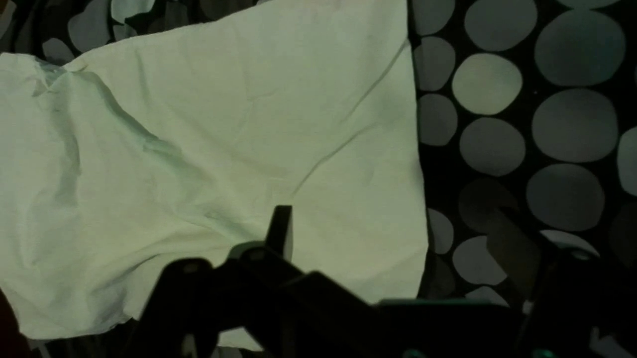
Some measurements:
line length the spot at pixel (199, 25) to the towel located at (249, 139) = 13.1 cm.
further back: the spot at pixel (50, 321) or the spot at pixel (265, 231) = The spot at pixel (50, 321).
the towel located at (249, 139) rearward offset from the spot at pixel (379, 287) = 5.1 cm.
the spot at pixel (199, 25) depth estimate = 37.4 cm.
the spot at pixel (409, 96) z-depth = 27.4 cm.
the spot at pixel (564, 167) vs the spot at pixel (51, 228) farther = The spot at pixel (51, 228).
